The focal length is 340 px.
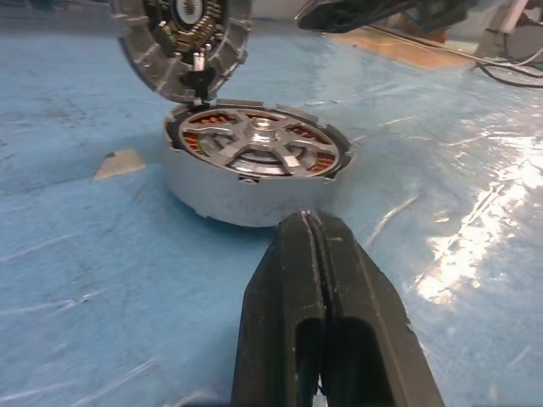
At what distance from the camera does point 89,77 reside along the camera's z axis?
0.909 ft

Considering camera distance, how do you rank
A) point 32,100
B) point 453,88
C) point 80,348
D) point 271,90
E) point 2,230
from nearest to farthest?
1. point 80,348
2. point 2,230
3. point 32,100
4. point 271,90
5. point 453,88

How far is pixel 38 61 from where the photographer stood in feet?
0.94

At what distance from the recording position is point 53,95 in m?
0.24

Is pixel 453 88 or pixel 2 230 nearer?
pixel 2 230

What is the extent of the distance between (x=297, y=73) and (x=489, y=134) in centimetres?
22.7

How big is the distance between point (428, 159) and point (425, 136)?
5.4 centimetres

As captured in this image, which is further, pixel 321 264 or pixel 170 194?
pixel 170 194

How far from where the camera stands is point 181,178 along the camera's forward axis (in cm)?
14.2

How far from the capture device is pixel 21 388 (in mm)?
85

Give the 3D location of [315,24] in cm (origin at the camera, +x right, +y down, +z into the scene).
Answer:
(2.7, -11.3, 20.9)

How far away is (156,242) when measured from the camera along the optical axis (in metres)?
0.14

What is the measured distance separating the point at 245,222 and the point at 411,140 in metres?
0.21

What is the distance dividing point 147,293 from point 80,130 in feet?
0.45

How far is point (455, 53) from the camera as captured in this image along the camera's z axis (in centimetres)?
84.7

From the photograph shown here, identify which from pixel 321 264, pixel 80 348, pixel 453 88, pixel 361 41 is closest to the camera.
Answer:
pixel 321 264

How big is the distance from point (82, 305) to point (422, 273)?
0.14 metres

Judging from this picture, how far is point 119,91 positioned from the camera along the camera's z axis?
0.863 feet

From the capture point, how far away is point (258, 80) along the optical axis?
36.7cm

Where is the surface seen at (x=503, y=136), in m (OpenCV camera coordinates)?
(0.242, -0.071, 0.347)

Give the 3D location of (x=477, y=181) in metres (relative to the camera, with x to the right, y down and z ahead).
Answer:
(0.151, -0.017, 0.245)

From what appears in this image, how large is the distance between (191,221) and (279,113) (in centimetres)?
8.3

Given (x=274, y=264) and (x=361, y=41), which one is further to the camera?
(x=361, y=41)
